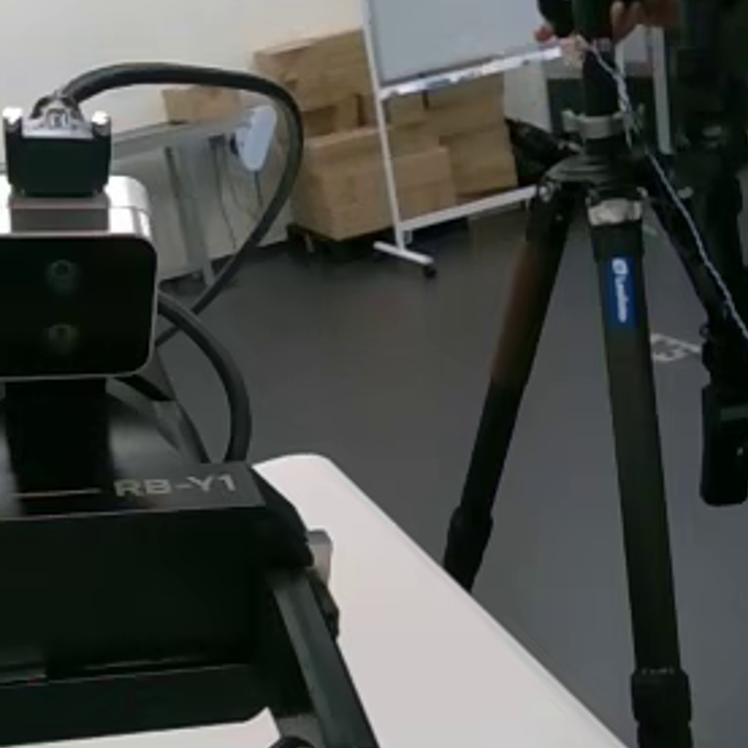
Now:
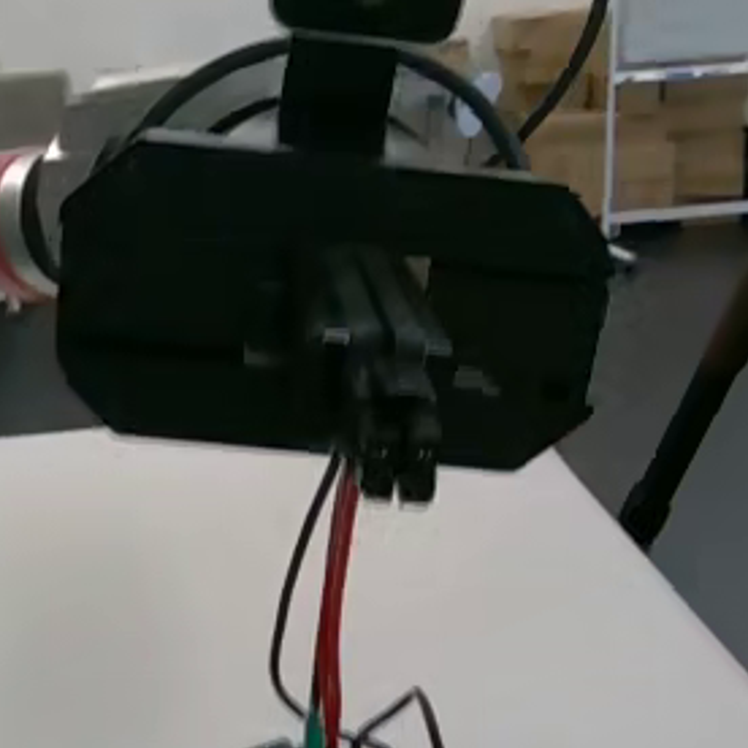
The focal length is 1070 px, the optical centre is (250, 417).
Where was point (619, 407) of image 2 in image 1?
[442, 410]
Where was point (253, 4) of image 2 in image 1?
[19, 75]
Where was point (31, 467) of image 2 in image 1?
out of view
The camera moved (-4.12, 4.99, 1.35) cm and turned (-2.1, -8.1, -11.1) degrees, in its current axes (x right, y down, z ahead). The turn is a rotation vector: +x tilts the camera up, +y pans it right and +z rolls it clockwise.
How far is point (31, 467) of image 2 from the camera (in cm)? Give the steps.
Same point in image 1: out of view, so can't triangulate
Depth by eye: about 110.8 cm
